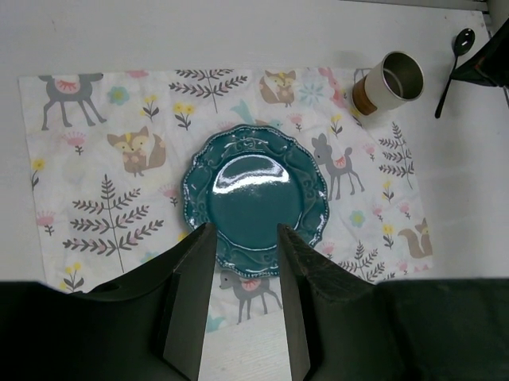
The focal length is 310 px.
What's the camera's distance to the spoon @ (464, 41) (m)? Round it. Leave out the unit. 0.60
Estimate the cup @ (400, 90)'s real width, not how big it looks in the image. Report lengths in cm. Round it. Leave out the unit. 7
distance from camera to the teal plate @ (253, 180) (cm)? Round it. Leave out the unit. 43
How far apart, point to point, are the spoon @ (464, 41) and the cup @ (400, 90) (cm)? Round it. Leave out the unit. 26
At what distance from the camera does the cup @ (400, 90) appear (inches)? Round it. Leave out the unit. 19
